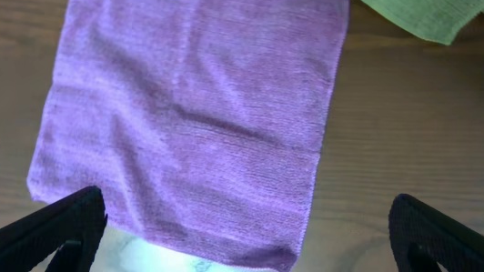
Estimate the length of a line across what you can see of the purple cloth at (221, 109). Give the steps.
Real size ≈ 29.1 cm
Edge pixels: (53, 71), (322, 133)
Apparent size = sqrt((322 - 53)^2 + (133 - 71)^2) = 276 px
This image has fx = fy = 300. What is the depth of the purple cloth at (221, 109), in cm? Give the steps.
Depth = focal length * real size / apparent size = 300 * 29.1 / 276 = 31.6 cm
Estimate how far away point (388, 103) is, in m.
0.28
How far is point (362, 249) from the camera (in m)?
0.28
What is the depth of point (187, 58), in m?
0.30
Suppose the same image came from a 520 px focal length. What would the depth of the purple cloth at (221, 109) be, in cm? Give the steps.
Depth = focal length * real size / apparent size = 520 * 29.1 / 276 = 54.8 cm
